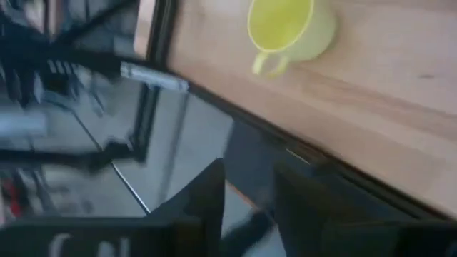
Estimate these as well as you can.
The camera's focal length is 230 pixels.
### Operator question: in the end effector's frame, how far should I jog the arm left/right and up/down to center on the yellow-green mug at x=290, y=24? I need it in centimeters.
It's 8.0 centimeters to the right and 8.0 centimeters up.

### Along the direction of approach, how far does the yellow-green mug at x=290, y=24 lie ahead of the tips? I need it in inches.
10.8 inches ahead.

